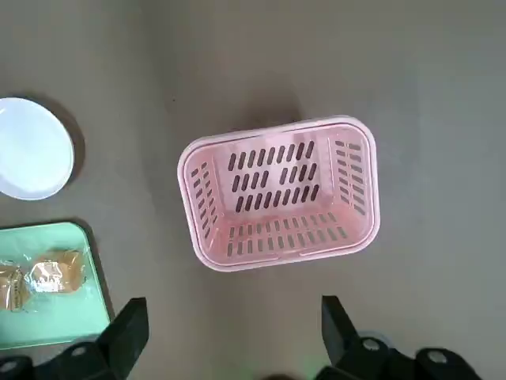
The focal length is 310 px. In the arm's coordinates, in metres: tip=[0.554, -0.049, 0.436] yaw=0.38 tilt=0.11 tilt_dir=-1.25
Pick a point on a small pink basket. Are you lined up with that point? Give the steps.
Small pink basket: at (283, 194)
Going straight down, the gripper lands at: (251, 168)
Error right in the picture ≈ 0.061 m
Error up in the picture ≈ -0.049 m
Picture right, in the arm's axes = (cos(yaw), sin(yaw)) = (cos(0.38), sin(0.38)) = (0.929, 0.371)
Picture up, in the arm's axes = (-sin(yaw), cos(yaw)) = (-0.371, 0.929)
Move = error right × picture right + error up × picture up = 0.061 × (0.929, 0.371) + (-0.049) × (-0.371, 0.929) = (0.075, -0.023) m
Goal = tip + move = (0.554, -0.049) + (0.075, -0.023) = (0.629, -0.072) m
Length of the move = √(0.075² + (-0.023)²) = 0.078 m
Lined up (within 0.02 m)? 0.078 ≥ 0.02, so no
